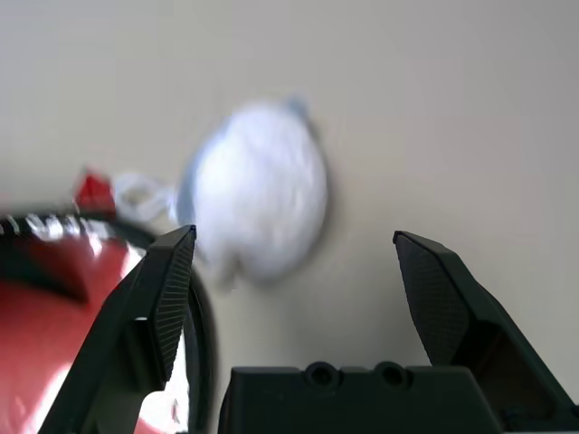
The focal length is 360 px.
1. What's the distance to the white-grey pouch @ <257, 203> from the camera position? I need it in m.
I'd estimate 0.194m.
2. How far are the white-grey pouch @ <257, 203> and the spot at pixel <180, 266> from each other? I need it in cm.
Roughly 9.2cm.
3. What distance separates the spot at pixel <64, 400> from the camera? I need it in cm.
Around 6.2cm.
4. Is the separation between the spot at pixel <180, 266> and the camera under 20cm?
yes
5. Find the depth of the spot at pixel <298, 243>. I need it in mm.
Maybe 198mm.
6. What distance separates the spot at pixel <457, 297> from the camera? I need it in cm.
8.9cm from the camera.
